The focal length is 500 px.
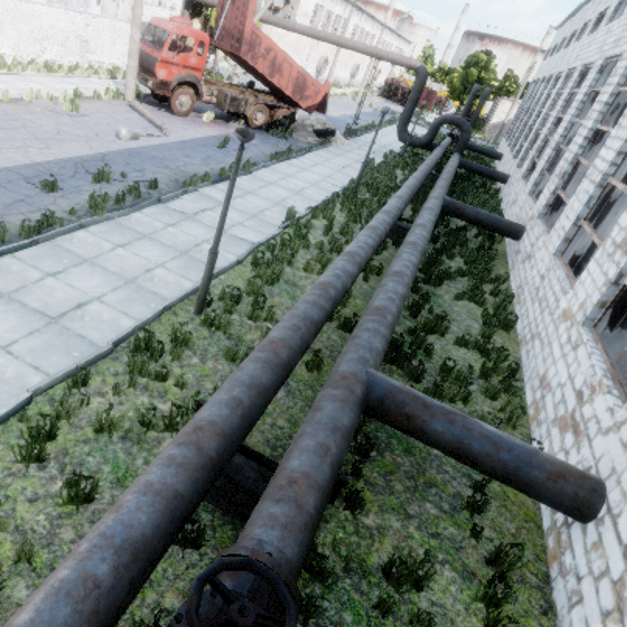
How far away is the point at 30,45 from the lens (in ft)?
72.7

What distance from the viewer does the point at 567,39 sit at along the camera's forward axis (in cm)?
3465

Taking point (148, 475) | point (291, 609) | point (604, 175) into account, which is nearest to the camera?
point (291, 609)

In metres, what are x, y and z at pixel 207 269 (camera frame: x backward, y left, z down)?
(-8.40, 1.87, -0.76)

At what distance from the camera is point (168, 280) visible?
31.4 ft

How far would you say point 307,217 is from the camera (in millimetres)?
15868

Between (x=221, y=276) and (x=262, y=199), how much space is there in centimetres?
614

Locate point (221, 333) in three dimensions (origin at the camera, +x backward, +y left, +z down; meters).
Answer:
(-8.63, 1.66, 0.35)

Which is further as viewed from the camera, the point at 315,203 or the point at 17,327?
the point at 315,203

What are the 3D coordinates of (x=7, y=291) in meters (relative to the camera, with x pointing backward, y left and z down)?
(-7.49, 5.01, -0.36)

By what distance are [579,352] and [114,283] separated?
815 centimetres

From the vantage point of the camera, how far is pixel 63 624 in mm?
2960

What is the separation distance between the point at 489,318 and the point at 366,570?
8.53 meters

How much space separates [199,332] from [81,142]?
34.3 ft

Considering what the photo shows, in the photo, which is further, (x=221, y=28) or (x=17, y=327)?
(x=221, y=28)

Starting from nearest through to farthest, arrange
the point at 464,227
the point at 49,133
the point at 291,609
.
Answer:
the point at 291,609
the point at 49,133
the point at 464,227

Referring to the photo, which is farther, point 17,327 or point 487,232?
point 487,232

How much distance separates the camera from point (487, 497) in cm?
750

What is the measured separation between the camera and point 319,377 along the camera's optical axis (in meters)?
8.56

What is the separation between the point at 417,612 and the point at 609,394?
4.12m

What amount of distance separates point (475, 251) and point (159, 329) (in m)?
12.5

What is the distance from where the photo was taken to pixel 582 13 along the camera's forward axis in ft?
108

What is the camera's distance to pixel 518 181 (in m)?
25.6
